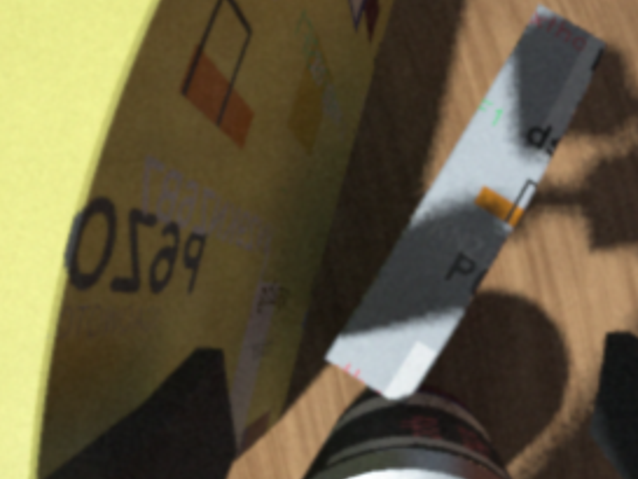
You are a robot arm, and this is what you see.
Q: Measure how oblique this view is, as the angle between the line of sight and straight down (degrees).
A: 12°
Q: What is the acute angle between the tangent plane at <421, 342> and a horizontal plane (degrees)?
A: 0°
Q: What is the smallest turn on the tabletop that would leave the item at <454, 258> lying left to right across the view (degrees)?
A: 58°
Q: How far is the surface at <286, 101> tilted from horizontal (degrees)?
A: 90°
